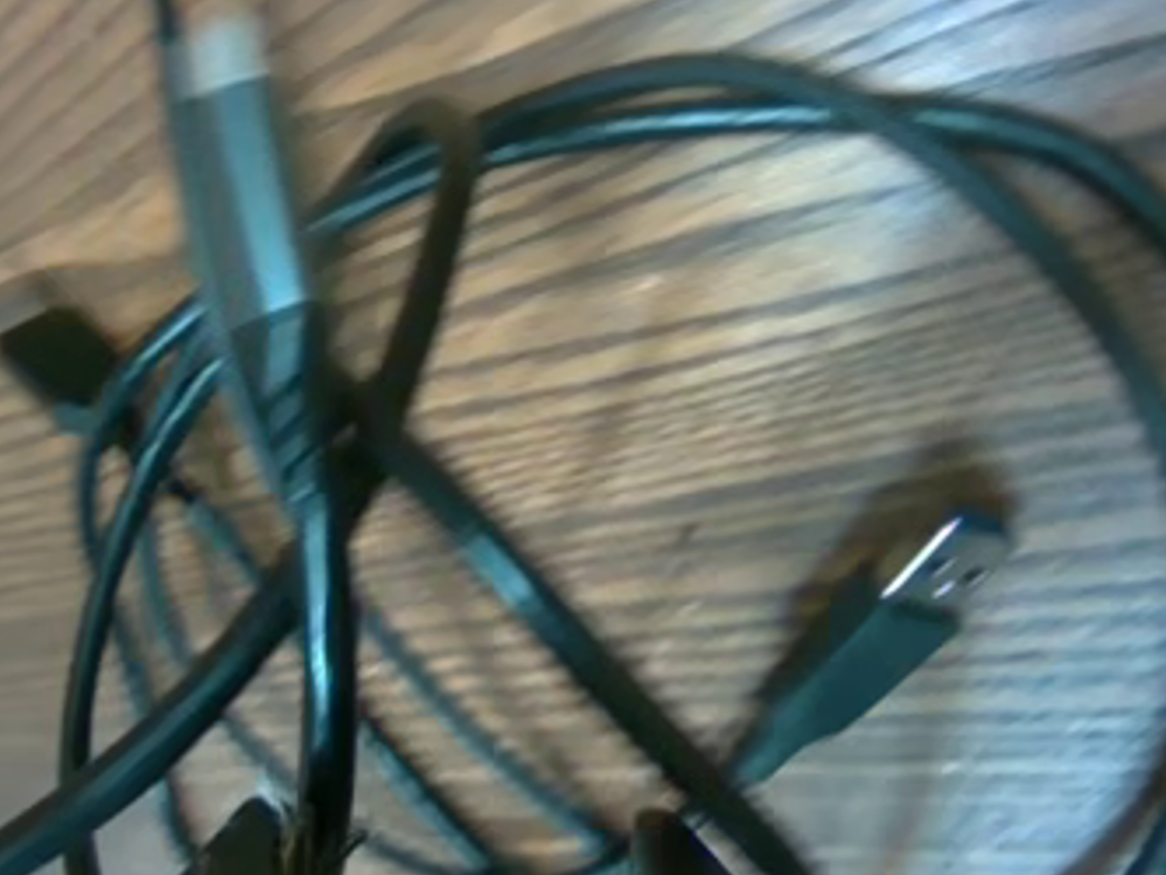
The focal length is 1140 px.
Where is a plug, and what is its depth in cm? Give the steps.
Position in the image: (887, 624)
Opposite edges: (829, 605), (899, 683)
Size in pixels = sqrt((899 - 829)**2 + (683 - 605)**2) = 105 px
True size ~ 1.3 cm
Distance = focal length * true size / size in pixels = 1140 * 1.3 / 105 = 14.1 cm
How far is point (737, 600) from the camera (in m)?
0.161
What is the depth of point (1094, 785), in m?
0.143
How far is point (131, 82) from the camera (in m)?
0.193
